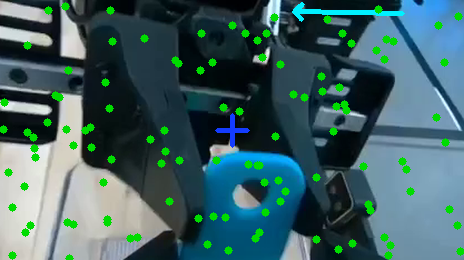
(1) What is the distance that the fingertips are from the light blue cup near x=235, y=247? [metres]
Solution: around 0.007 m
